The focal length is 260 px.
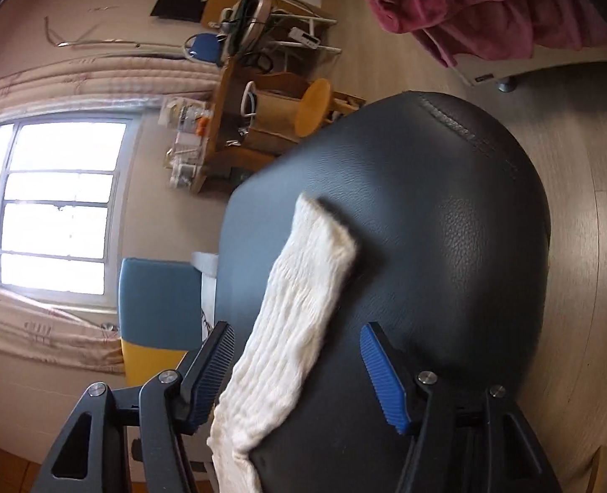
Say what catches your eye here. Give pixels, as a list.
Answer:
- wooden floor [574, 165]
- window [58, 203]

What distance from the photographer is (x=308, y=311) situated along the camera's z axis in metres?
0.186

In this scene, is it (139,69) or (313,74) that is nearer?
(139,69)

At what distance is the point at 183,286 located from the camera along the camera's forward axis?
0.989 meters

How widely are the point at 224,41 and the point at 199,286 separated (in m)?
1.276

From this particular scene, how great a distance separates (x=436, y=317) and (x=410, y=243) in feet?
0.131

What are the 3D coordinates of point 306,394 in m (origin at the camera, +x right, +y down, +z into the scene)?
(0.003, 0.121, 0.188)

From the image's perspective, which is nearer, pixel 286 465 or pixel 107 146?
pixel 286 465

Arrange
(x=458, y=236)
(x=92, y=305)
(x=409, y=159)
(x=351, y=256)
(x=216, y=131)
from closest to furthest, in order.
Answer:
(x=458, y=236), (x=409, y=159), (x=351, y=256), (x=216, y=131), (x=92, y=305)

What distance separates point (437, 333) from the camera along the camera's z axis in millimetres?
104

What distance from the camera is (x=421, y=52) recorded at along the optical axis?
0.620m

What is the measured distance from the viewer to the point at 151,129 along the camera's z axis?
1.134 meters

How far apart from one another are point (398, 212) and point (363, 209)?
0.029 meters

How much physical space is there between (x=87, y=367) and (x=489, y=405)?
5.072 feet

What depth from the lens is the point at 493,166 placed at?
8.6 centimetres

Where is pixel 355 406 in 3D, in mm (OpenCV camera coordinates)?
(34, 102, 140)

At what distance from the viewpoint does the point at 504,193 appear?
0.269ft

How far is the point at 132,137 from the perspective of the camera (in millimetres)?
1130
